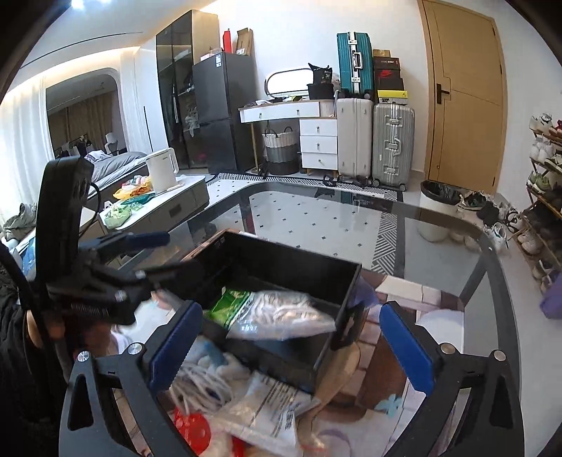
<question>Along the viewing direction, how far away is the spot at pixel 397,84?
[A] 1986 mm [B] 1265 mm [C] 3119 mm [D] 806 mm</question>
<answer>[B] 1265 mm</answer>
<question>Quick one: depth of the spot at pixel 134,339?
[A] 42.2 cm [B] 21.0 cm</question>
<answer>[B] 21.0 cm</answer>
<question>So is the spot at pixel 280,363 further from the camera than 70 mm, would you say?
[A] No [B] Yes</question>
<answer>[B] Yes</answer>
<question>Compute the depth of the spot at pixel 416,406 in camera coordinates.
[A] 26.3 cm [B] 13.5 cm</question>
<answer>[B] 13.5 cm</answer>
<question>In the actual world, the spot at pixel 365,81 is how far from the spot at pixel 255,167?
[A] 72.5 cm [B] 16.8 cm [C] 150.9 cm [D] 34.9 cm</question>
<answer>[C] 150.9 cm</answer>
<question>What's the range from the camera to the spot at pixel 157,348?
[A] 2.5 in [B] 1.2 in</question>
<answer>[A] 2.5 in</answer>
